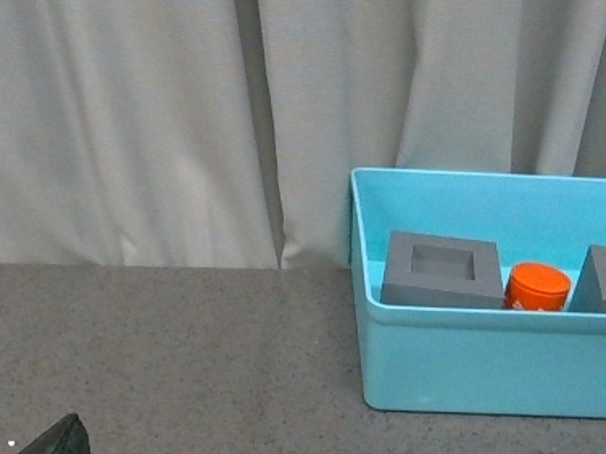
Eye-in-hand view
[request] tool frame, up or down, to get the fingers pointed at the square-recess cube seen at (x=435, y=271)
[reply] Shift down.
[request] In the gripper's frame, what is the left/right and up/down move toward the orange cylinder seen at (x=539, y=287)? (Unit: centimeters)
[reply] You'd move 18.4 cm to the right and 16.5 cm down.
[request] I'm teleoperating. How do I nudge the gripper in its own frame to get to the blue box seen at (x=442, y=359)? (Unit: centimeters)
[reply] In the end effector's own frame, reaching the blue box seen at (x=442, y=359) takes a move of 9.8 cm to the right, 18.9 cm down and 29.6 cm forward.
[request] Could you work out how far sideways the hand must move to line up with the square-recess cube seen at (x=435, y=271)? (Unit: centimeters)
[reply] From here, 10.7 cm to the right.
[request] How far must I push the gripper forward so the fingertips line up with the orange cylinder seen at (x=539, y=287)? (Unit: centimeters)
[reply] Approx. 36.1 cm.
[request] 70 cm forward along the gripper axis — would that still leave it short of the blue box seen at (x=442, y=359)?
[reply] no
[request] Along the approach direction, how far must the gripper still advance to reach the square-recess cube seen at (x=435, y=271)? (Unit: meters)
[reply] Something like 0.382 m.
